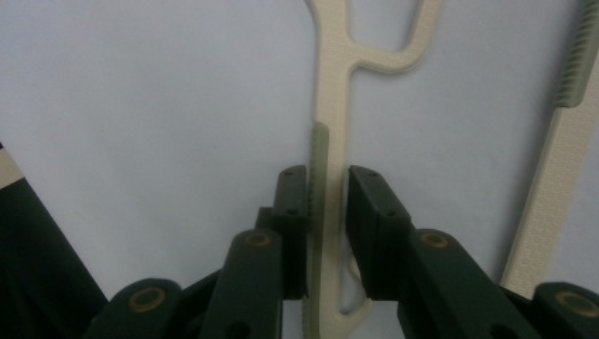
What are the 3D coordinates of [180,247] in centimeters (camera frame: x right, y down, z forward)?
(-4.5, 2.9, 11.5)

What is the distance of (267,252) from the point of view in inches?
2.50

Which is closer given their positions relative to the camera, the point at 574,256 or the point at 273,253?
the point at 273,253

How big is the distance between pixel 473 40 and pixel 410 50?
22mm

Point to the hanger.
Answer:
(332,92)

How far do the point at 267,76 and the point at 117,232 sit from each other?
0.082 meters

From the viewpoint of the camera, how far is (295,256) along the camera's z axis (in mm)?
71

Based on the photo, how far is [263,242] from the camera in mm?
67

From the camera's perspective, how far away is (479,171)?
0.349ft

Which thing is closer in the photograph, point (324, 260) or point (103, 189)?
point (324, 260)

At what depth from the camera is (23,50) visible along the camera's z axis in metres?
0.116

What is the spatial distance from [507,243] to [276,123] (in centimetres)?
9.2

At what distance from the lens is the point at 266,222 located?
0.078 m

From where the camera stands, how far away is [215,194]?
0.371ft

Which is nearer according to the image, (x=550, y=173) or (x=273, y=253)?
(x=273, y=253)

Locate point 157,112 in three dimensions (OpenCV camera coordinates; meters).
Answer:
(-0.052, -0.021, 0.112)

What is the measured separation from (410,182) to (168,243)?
9.1 centimetres

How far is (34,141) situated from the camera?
0.384 ft
